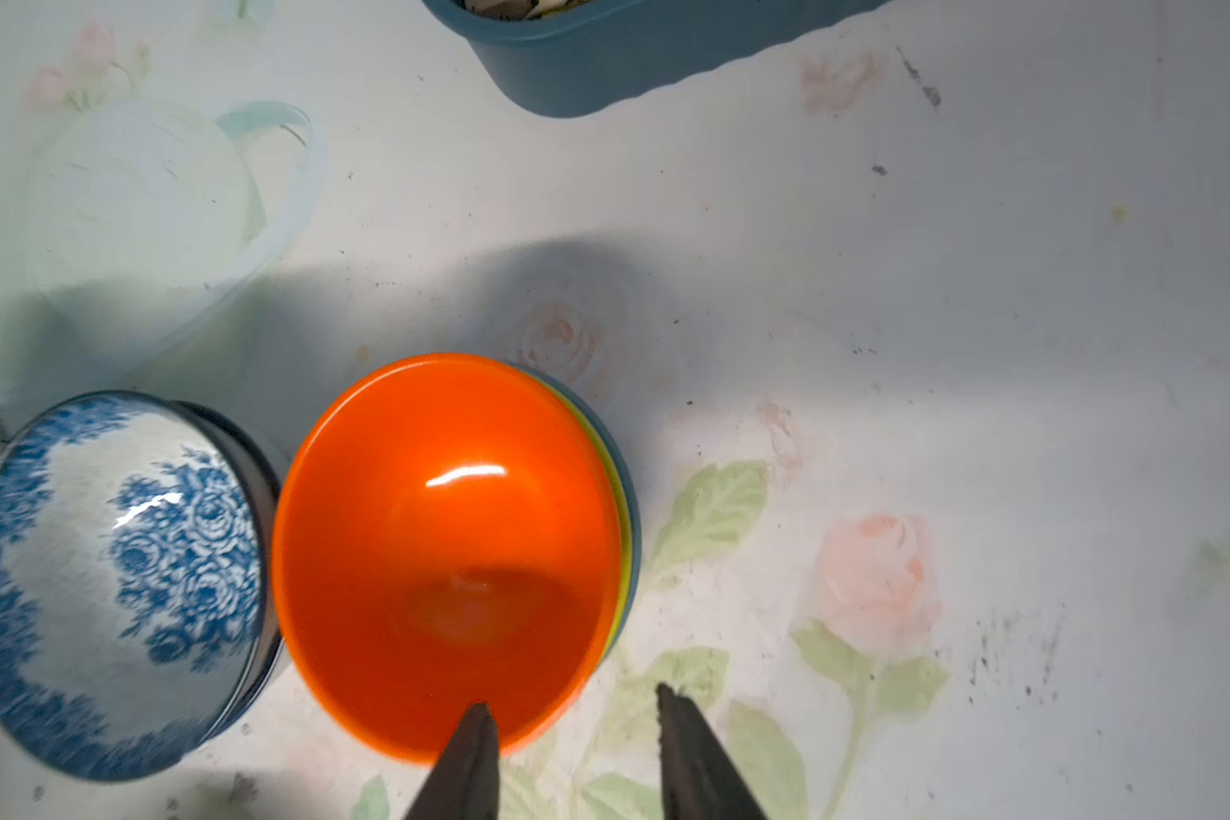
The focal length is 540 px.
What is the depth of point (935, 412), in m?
0.20
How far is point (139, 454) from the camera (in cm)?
20.4
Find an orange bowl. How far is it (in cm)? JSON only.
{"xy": [448, 550], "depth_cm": 19.5}
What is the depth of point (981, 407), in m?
0.19
